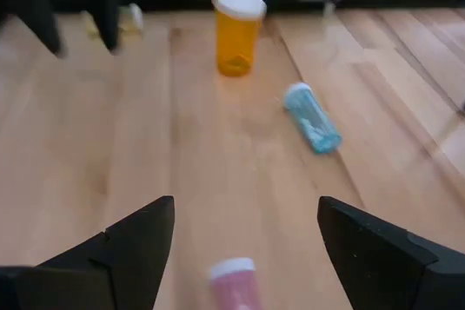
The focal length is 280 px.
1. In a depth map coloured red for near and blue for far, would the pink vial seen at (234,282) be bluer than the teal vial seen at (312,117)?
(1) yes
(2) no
2
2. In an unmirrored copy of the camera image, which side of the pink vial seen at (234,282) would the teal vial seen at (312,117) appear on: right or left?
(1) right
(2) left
1
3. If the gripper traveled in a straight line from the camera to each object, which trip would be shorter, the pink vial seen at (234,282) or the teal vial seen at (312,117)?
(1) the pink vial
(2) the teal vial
1
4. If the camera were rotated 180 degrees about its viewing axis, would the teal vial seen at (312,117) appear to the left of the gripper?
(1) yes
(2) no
1
